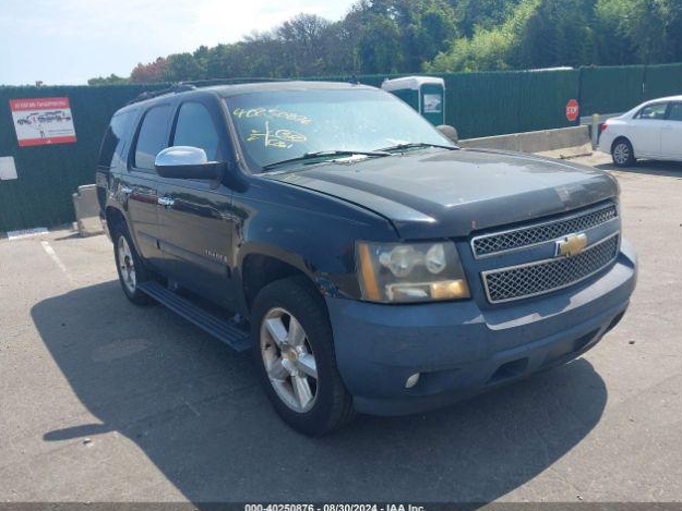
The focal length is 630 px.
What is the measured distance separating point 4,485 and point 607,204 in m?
3.57

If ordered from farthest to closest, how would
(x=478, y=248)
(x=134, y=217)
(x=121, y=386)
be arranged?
(x=134, y=217) > (x=121, y=386) > (x=478, y=248)

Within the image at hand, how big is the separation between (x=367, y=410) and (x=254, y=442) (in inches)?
31.6

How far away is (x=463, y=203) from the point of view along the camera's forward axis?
2.94m

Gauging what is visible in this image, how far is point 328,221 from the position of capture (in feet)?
10.00

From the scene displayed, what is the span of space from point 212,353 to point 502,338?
2.63 meters

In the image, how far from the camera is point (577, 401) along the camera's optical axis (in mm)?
3649

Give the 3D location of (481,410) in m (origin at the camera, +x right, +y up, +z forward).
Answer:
(0.81, -0.89, 3.63)

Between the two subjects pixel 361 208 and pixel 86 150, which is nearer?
pixel 361 208

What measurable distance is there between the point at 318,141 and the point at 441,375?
1.89 metres

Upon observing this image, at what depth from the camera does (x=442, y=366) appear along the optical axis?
2.79 m

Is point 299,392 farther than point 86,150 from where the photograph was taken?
No

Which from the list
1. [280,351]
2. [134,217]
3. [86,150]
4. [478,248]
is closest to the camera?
[478,248]

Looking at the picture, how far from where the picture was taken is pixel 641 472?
2962 mm

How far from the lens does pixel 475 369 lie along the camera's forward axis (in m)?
2.83

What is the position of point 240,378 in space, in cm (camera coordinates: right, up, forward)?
(-69, -85, 432)

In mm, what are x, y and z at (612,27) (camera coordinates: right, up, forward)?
(18827, 15804, 43599)

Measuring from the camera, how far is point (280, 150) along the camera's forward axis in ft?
13.0

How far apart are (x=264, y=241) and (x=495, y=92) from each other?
15.5 metres

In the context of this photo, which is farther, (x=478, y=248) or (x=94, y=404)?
(x=94, y=404)

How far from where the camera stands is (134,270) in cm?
598

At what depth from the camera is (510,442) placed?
3.28 m

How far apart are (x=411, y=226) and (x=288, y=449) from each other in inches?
56.2
